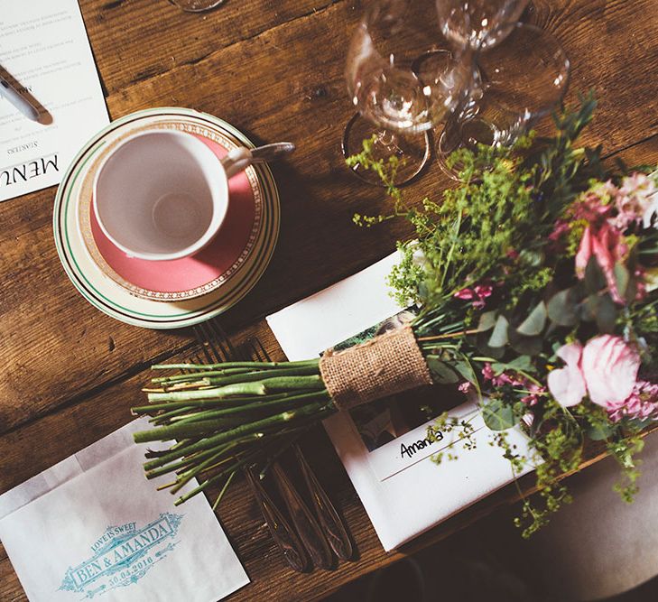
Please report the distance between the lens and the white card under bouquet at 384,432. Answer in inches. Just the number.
25.3
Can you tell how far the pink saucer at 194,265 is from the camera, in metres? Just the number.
0.620
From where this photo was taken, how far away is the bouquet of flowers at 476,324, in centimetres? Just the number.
57.8
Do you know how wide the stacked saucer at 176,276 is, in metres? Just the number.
0.164
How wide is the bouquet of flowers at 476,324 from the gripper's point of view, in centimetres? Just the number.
27.0
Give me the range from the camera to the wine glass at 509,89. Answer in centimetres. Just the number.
62.8
